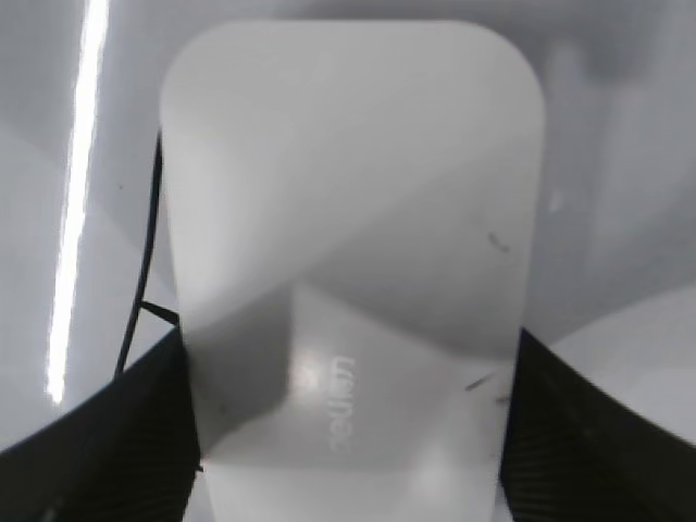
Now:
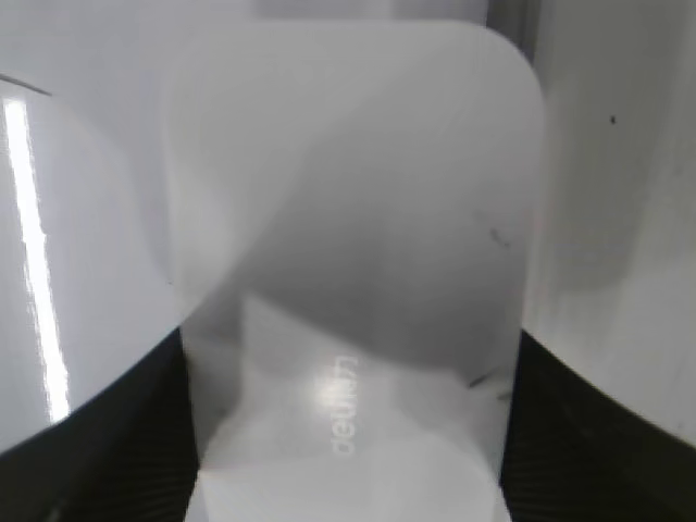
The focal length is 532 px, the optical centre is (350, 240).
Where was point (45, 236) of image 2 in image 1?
out of view
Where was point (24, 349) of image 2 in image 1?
out of view
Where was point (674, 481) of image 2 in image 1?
on the gripper
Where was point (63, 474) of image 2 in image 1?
on the gripper
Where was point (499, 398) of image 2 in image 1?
on the gripper
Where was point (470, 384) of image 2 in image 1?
moved
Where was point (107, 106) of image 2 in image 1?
out of view
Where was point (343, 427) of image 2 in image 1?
moved
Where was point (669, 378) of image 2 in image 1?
out of view
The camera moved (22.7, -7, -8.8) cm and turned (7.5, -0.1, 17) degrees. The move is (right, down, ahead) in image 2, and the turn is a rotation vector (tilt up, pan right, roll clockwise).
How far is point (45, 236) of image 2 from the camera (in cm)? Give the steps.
Same point in image 1: out of view, so can't triangulate
Depth by eye ≈ 17.2 cm
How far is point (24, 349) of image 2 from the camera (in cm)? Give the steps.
Same point in image 1: out of view, so can't triangulate
Depth by eye ≈ 18.7 cm
